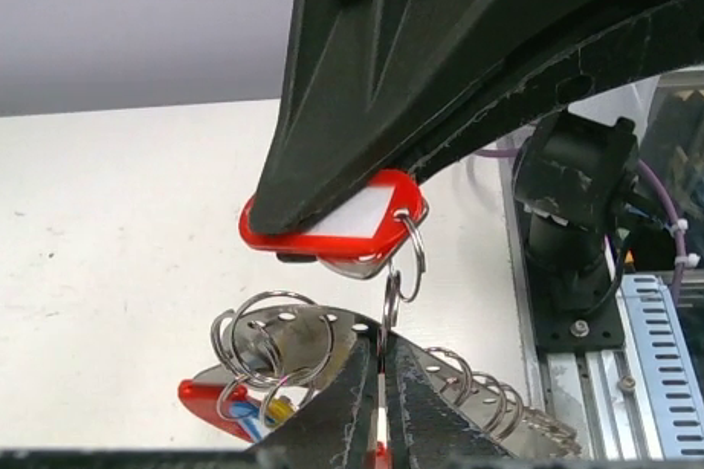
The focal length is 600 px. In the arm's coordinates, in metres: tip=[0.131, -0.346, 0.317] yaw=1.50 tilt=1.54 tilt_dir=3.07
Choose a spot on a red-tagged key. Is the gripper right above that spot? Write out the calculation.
Red-tagged key: pixel (365, 229)
Where the gripper would land: (385, 350)
Error right in the picture ≈ -0.001 m
Error up in the picture ≈ 0.009 m
Picture right, in the arm's axes = (cos(yaw), sin(yaw)) = (cos(1.50), sin(1.50)) = (0.071, 0.997)
Picture up, in the arm's axes = (-sin(yaw), cos(yaw)) = (-0.997, 0.071)
Move = error right × picture right + error up × picture up = -0.001 × (0.071, 0.997) + 0.009 × (-0.997, 0.071) = (-0.009, 0.000) m
Target = tip + move = (0.131, -0.346) + (-0.009, 0.000) = (0.122, -0.346) m
Distance to move = √((-0.009)² + 0.000²) = 0.009 m
Lined up (within 0.02 m)? 0.009 < 0.02, so yes
